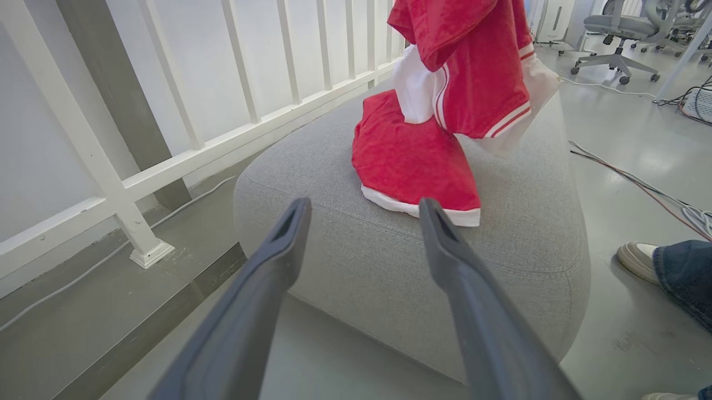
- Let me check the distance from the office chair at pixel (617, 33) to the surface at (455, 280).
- Looks like 299.4 centimetres.
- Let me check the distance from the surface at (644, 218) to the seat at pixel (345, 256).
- Looks like 103.0 centimetres.
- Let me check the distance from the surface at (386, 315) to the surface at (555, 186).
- Looks like 29.7 centimetres.
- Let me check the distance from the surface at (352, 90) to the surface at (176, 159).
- Looks like 84.0 centimetres.
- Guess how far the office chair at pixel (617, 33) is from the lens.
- I'd say 195.9 centimetres.
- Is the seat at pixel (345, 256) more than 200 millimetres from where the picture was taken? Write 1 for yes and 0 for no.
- 1
